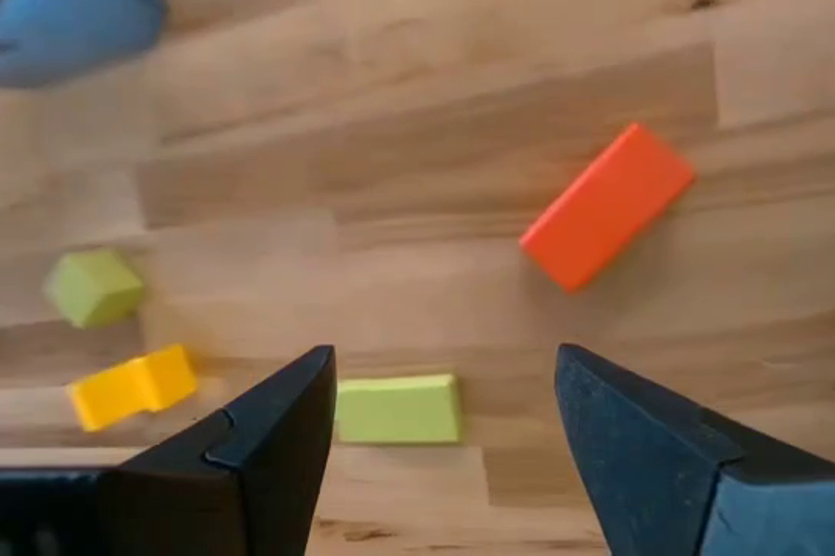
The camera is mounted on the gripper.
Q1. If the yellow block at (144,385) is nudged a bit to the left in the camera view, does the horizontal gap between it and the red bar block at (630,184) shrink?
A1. no

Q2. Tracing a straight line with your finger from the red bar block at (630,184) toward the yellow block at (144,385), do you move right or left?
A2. left

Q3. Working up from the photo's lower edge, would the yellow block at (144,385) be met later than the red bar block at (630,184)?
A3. no

